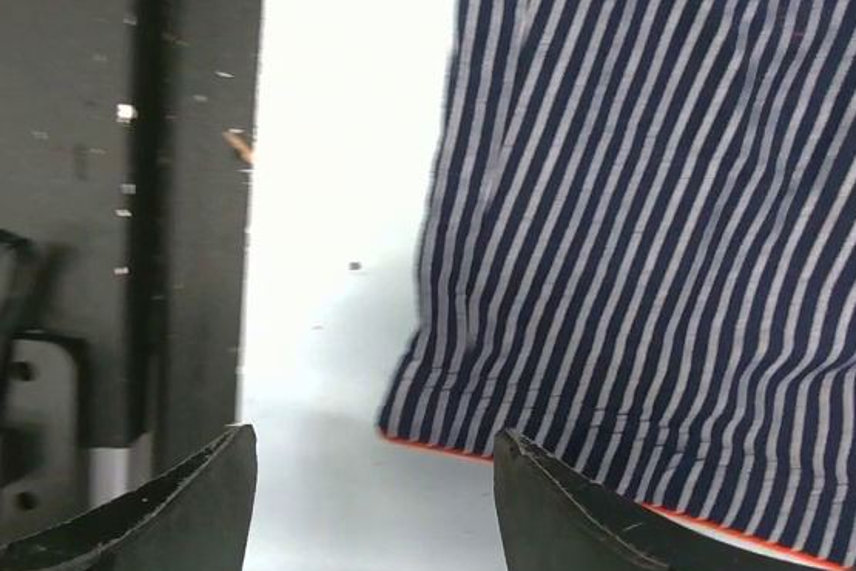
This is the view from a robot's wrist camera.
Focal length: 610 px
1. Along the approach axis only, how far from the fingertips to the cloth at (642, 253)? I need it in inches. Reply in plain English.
Ignoring sideways offset, the cloth is ahead of the fingertips along the approach axis by 2.0 inches.
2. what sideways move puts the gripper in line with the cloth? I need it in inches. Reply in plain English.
Relative to the jaws, the side-to-side position of the cloth is 3.0 inches right.
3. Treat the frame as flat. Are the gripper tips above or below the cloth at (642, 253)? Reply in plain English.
The gripper tips appear below the cloth at (642, 253) in the frame.
